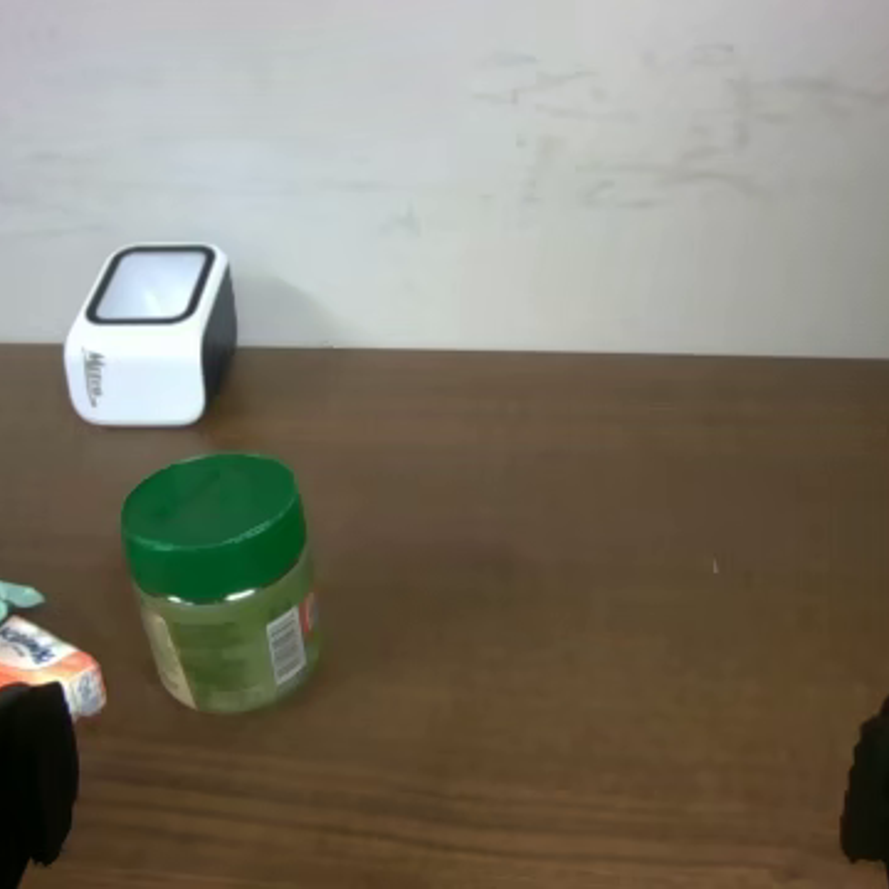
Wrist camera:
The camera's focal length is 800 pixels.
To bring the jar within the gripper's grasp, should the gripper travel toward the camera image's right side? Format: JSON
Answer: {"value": "no"}
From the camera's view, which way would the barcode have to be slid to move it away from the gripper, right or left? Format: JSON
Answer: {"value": "left"}
